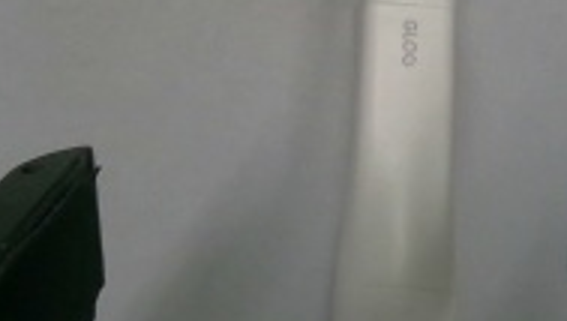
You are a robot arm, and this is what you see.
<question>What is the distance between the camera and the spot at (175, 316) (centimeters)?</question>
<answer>14.2</answer>
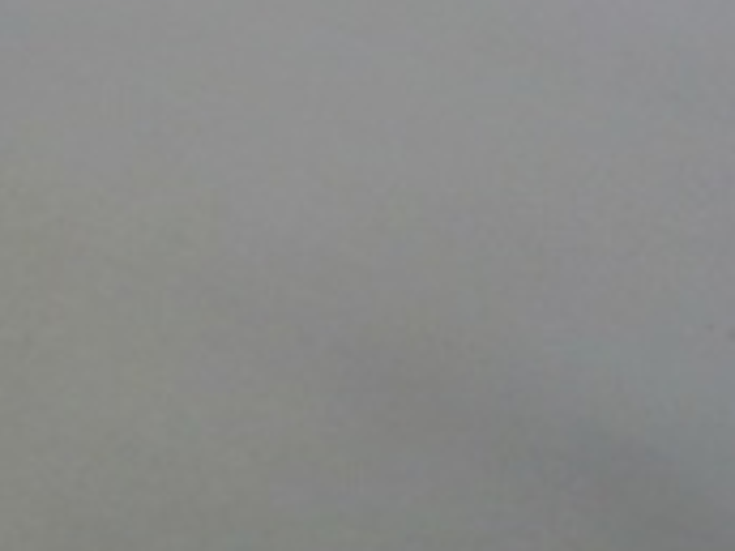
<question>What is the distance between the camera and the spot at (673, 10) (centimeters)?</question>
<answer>32.0</answer>
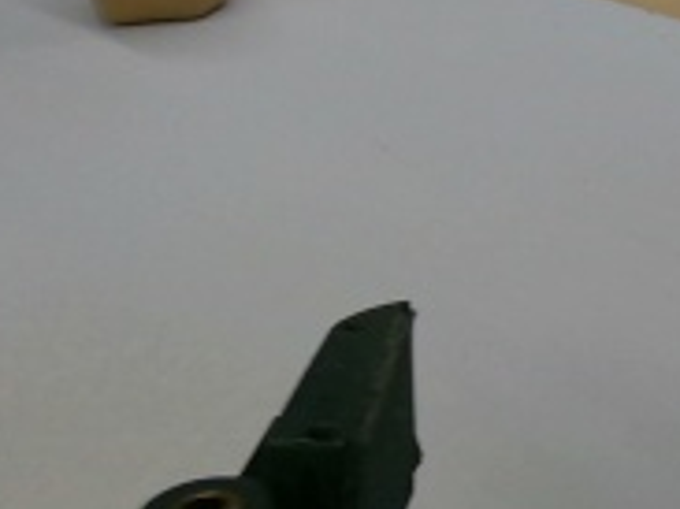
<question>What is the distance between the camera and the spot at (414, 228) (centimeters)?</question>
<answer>27.7</answer>
